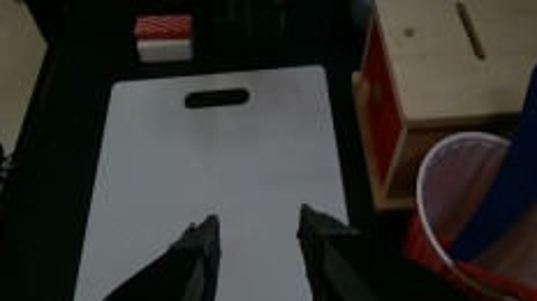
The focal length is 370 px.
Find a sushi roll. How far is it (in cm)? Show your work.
Location: (163, 38)
Opposite edges: (135, 38), (190, 38)
Size in the image = 190 - 135 = 55 px
Physical size ~ 7.4 cm
Depth = focal length * physical size / size in the image = 370 * 7.4 / 55 = 49.8 cm
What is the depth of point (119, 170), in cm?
41.9
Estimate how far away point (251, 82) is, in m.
0.456
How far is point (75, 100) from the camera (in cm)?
47.9
